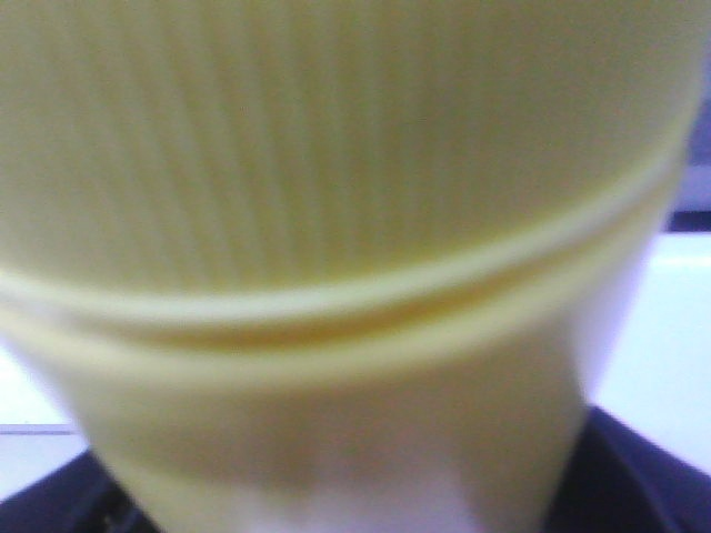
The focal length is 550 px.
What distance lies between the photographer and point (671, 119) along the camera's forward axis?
315 mm

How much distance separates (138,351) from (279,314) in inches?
1.67

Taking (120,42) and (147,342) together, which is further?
(147,342)

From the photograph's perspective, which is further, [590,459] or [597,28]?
[597,28]

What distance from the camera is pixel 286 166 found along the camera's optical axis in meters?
0.130

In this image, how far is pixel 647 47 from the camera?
0.175 m

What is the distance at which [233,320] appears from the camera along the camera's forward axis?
160mm

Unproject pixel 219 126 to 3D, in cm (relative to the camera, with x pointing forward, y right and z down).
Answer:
(12.4, -3.0, -2.9)

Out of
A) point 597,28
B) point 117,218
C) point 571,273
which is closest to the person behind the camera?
point 597,28

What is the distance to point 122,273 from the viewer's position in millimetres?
164

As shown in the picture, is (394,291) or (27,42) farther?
(394,291)

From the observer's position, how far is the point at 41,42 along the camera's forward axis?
0.366 ft

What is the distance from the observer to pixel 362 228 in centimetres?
14.4

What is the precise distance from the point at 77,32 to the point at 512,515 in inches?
4.44

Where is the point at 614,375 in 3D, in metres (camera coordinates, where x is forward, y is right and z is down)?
(0.265, 0.126, 0.059)

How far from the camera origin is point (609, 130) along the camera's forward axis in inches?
6.73

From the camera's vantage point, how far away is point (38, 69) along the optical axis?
117mm

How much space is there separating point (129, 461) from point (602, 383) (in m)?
0.223

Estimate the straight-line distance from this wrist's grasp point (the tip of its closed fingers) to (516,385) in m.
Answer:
0.043

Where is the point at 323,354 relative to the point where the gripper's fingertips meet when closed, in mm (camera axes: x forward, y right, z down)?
(35, -11, -4)

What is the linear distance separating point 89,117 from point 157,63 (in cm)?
2.4

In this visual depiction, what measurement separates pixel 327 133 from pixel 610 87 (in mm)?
81

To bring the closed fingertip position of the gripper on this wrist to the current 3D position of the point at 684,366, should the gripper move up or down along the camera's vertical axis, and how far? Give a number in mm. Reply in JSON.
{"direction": "down", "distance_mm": 22}

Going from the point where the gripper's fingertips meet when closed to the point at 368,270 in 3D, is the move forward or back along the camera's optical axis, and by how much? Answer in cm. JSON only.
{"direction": "forward", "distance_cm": 3.8}

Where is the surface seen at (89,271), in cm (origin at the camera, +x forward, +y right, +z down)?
(16.7, -8.0, 0.5)

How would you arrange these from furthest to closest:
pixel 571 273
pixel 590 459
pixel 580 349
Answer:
pixel 580 349
pixel 571 273
pixel 590 459

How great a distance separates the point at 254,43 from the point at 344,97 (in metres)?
0.022
